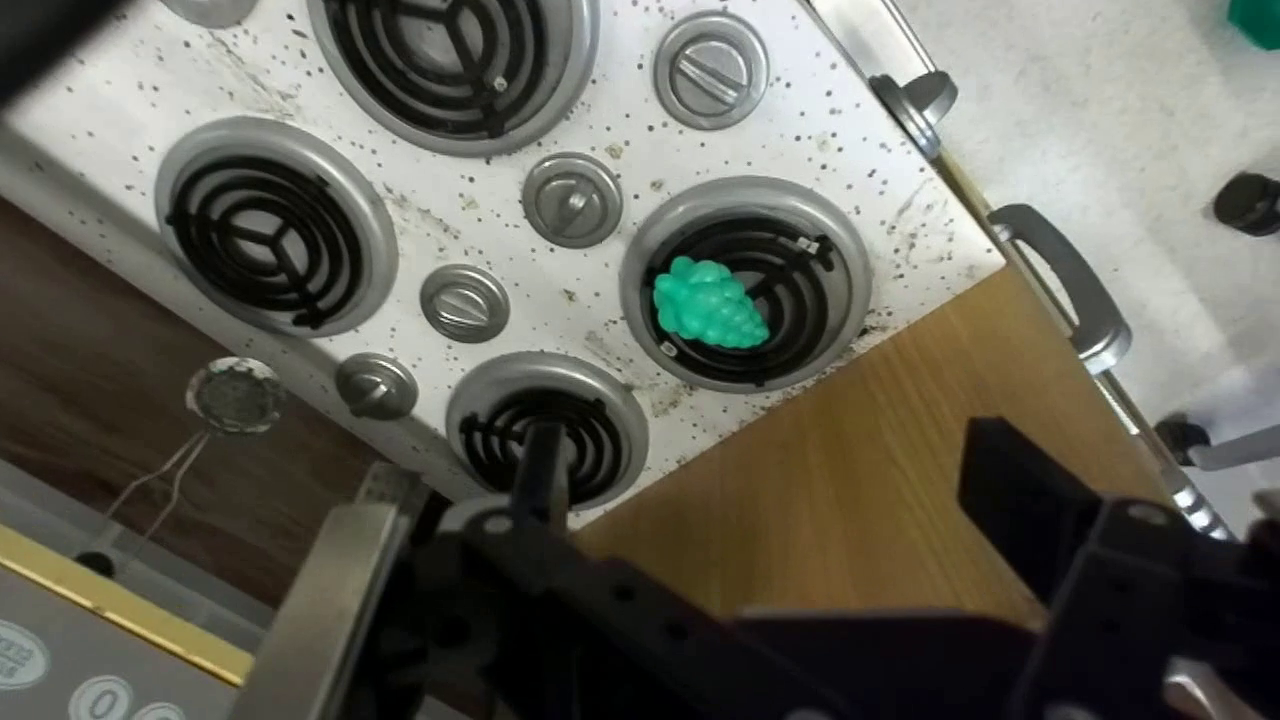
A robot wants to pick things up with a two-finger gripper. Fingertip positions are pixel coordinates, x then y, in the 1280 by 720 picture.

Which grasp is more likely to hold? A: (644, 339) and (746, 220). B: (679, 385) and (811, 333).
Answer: A

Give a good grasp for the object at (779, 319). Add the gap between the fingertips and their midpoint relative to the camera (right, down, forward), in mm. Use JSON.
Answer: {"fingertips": [[713, 364], [718, 213]], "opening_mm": 85, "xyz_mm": [39, -33, 368]}

